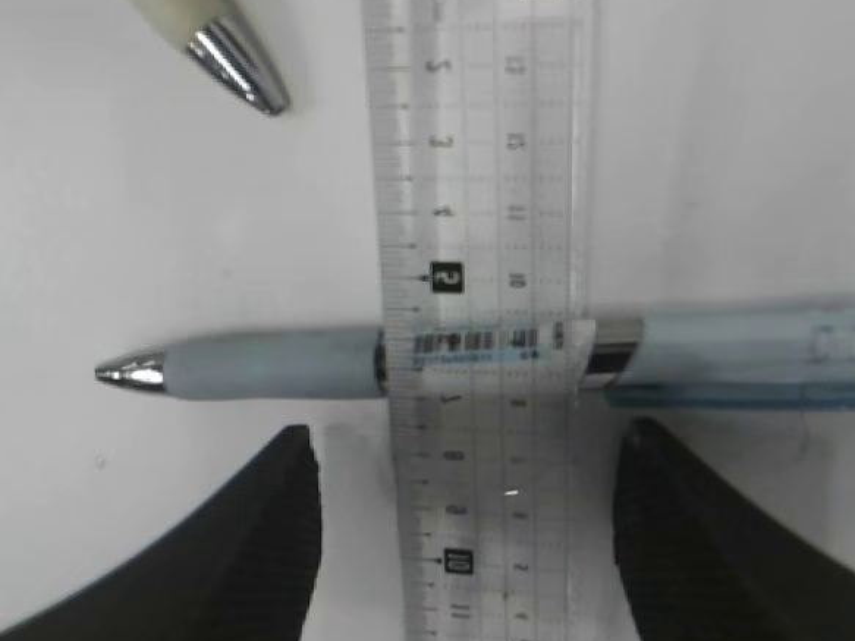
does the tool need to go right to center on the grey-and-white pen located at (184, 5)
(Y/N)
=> N.
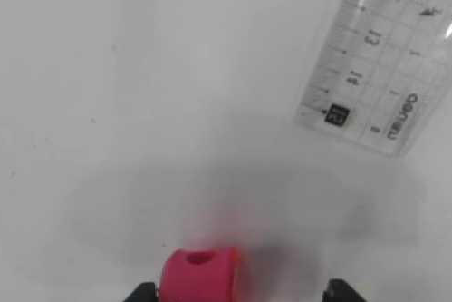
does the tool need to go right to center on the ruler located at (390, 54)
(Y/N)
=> Y.
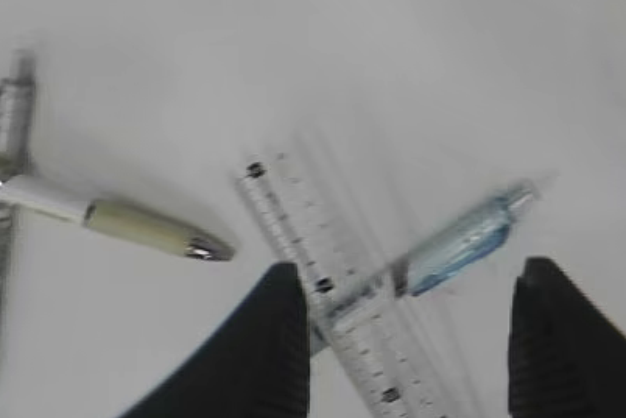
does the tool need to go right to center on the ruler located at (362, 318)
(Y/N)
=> N.
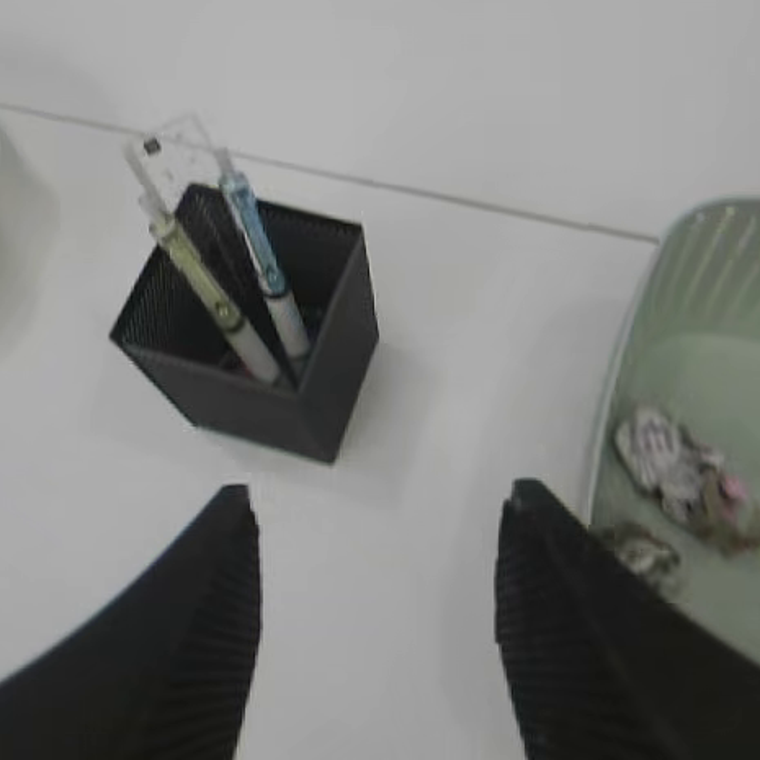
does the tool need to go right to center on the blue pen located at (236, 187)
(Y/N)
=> N.
